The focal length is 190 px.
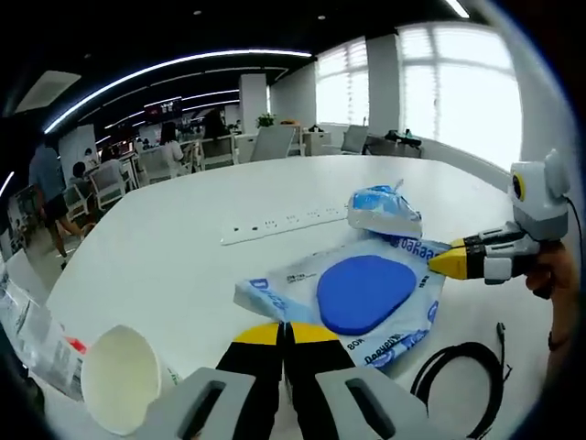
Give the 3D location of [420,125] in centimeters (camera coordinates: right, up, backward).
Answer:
(165.8, 136.5, -176.3)

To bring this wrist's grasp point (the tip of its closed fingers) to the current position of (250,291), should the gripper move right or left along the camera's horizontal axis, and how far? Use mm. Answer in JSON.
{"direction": "left", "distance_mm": 25}

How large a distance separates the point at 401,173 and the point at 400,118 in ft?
6.87

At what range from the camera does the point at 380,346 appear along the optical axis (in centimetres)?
10.3

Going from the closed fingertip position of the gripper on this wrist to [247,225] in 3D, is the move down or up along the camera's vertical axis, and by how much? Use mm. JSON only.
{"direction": "up", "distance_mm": 65}

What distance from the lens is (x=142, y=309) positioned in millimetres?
182

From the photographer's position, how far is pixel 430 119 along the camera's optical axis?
1.58 meters

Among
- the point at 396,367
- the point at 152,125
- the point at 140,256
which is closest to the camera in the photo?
the point at 396,367

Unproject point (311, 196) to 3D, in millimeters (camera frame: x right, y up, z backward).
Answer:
(52, 87, -463)

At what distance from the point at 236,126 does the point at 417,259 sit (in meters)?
6.23

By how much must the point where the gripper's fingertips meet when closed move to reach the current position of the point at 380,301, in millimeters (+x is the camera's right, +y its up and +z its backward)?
(75, -4, -13)

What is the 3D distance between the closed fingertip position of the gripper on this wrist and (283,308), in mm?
2

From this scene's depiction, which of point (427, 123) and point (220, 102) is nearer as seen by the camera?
point (427, 123)

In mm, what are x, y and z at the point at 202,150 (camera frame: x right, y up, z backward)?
(-1120, 1050, -2154)

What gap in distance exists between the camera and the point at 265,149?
3.504 feet

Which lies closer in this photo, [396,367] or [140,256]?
[396,367]

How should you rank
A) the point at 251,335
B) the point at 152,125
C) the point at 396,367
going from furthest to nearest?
the point at 152,125, the point at 396,367, the point at 251,335

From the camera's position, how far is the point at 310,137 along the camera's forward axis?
9.609 ft

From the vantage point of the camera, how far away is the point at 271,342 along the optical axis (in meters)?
0.08

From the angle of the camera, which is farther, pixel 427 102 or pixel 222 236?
pixel 427 102

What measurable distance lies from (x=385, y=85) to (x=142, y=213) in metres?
3.22

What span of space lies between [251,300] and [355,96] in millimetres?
3826

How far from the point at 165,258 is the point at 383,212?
330mm

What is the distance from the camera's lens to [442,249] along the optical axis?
0.16m

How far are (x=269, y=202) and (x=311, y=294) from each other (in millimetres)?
322

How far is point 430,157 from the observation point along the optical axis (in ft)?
5.69

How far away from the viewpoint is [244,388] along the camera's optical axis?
48 millimetres
